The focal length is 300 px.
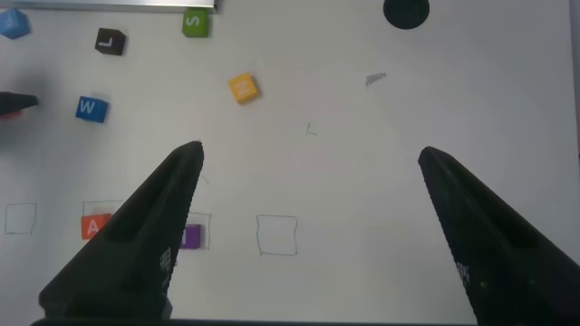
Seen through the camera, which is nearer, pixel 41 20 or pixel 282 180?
pixel 282 180

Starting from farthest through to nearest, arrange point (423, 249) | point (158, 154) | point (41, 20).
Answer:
point (41, 20), point (158, 154), point (423, 249)

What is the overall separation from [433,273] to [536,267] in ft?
1.060

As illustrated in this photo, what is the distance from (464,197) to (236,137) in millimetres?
320

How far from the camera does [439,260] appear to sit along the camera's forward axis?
35.0 cm

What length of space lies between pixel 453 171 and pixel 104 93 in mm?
440

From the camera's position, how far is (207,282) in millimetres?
365

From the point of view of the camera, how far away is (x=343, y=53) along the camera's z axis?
1.251 ft

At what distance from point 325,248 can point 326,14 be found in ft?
0.996

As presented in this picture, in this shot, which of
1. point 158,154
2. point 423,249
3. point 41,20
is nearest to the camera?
point 423,249

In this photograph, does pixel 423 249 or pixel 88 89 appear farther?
pixel 88 89

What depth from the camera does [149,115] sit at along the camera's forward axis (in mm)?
391

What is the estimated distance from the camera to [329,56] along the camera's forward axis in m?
0.382

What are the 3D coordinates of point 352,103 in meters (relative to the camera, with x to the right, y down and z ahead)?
(0.083, -0.080, 0.374)

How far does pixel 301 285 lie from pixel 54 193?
1.140ft

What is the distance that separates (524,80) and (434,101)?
114 millimetres

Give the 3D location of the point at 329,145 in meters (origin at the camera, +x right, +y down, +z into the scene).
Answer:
(0.053, -0.027, 0.371)

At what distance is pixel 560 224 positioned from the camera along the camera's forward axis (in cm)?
34.5

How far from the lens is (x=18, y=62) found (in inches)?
16.18

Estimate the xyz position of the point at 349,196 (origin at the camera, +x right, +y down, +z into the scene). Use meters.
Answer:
(0.076, 0.038, 0.364)

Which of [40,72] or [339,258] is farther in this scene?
[40,72]

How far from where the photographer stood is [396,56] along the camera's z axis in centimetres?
37.6

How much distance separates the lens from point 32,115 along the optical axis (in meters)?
0.402
